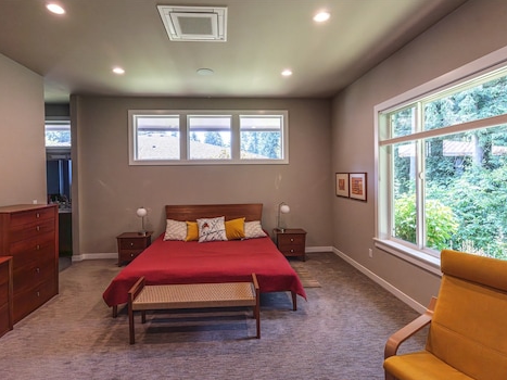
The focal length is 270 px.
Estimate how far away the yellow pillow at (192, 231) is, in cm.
450.6
